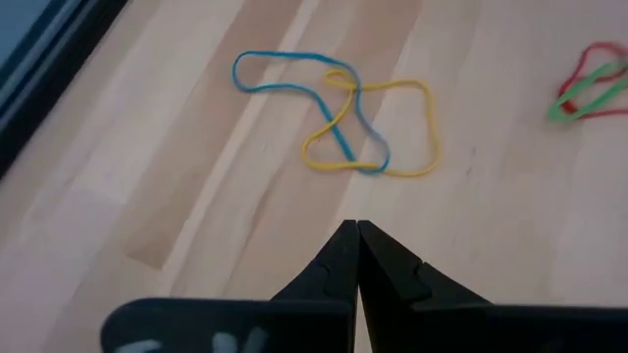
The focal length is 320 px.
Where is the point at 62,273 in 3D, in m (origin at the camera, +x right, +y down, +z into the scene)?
(-0.171, 0.063, 0.211)

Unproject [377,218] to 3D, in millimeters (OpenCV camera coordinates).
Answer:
(40, 26, 213)

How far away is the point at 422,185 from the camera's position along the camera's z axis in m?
0.218

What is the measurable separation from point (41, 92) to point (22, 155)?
1.98 inches

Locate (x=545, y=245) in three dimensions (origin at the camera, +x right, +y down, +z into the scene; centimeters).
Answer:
(14.7, 4.2, 20.2)

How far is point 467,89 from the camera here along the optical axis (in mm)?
238

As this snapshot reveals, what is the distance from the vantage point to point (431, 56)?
0.248m

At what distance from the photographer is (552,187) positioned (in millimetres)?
213

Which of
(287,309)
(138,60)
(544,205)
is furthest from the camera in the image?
(138,60)

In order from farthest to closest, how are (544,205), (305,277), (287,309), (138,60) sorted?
(138,60) > (544,205) > (305,277) > (287,309)

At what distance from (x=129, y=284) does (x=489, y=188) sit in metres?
0.249

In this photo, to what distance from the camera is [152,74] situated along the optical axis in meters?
0.255

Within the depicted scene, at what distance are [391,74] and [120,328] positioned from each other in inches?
9.62

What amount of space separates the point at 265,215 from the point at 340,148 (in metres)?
0.071

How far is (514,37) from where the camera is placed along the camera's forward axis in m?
0.249

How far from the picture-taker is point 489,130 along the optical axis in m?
0.227

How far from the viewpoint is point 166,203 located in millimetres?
222

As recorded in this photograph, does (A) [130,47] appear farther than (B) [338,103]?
Yes

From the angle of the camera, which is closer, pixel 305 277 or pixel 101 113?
pixel 305 277

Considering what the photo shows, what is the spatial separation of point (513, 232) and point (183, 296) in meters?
0.218

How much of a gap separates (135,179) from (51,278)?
83 millimetres

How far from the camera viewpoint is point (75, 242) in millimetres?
217

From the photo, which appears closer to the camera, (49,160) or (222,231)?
(222,231)
